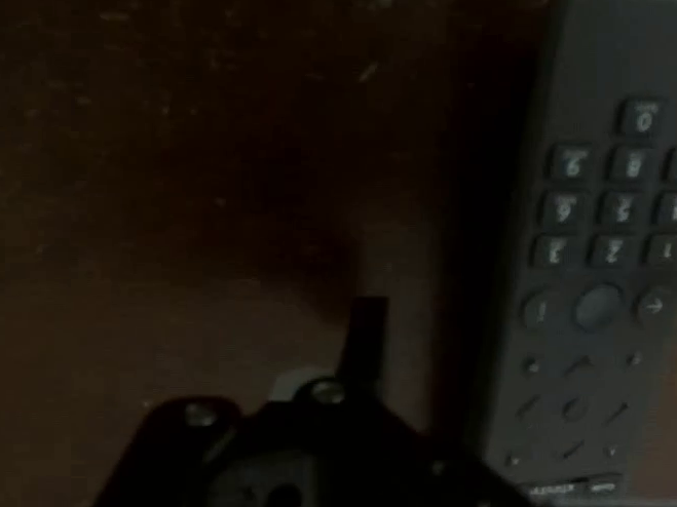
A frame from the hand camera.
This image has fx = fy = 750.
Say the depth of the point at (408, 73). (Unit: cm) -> 15.8 cm
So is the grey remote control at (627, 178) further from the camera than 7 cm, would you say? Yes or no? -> Yes
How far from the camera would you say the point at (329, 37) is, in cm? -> 15.3 cm
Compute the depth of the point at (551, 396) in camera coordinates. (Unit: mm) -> 165 mm
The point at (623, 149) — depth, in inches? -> 5.6 in
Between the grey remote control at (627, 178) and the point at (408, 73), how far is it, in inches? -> 2.0 in
